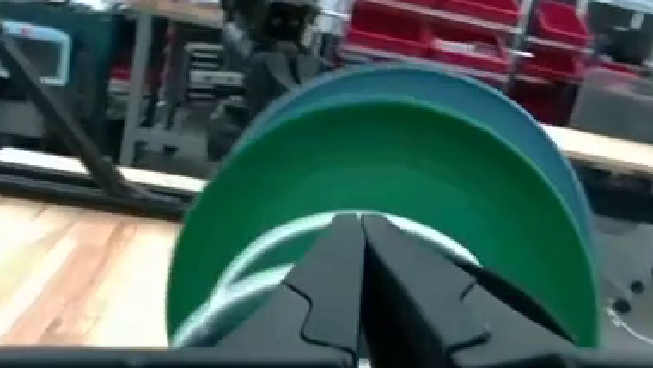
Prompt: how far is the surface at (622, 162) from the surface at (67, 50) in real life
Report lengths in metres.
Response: About 2.25 m.

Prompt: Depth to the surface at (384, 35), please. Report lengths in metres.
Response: About 3.57 m.

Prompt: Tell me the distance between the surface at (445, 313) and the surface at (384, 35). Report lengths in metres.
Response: About 3.65 m.

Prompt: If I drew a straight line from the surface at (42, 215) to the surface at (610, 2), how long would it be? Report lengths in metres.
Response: About 4.60 m.

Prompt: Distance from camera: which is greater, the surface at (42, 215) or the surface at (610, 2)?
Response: The surface at (610, 2).

